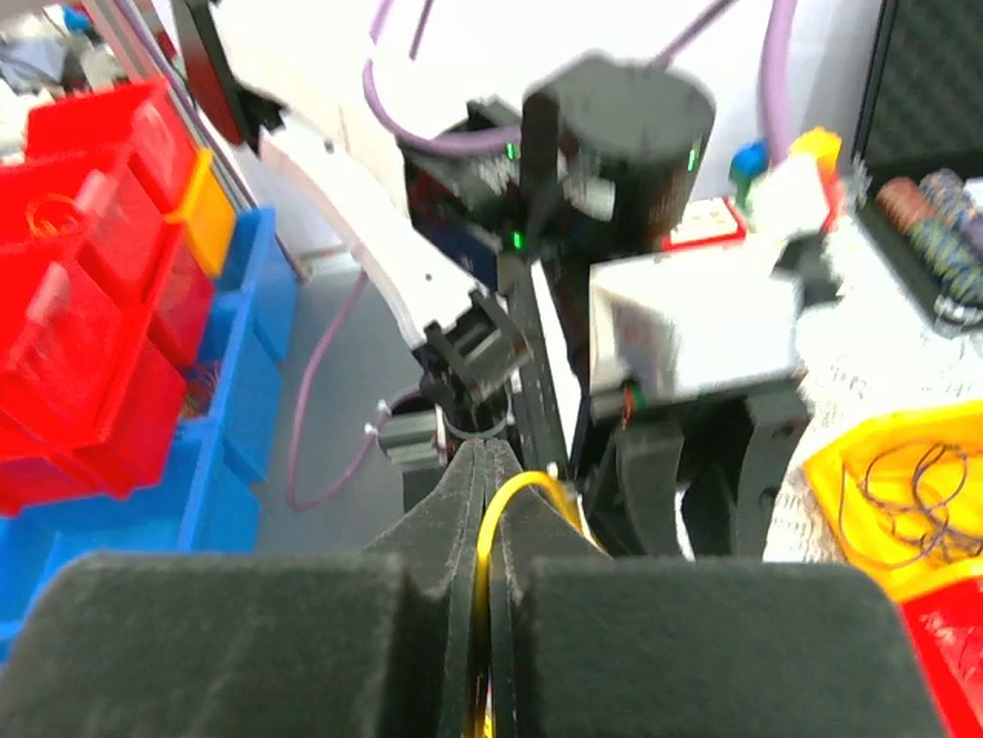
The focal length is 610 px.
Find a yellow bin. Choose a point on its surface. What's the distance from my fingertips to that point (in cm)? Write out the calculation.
Where the fingertips would meet: at (486, 453), depth ~ 14.9 cm
Yellow bin: at (899, 462), depth ~ 47.2 cm
Ahead = object depth - fingertip depth = 47.2 - 14.9 = 32.3 cm
Right of the fingertips ~ 32.3 cm
Down from the fingertips ~ 4.9 cm
Distance = sqrt(ahead**2 + right**2 + down**2) = sqrt(32.3**2 + 32.3**2 + 4.9**2) = 45.9 cm
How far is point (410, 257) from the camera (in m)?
0.46
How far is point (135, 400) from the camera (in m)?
0.45
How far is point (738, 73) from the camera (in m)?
0.69
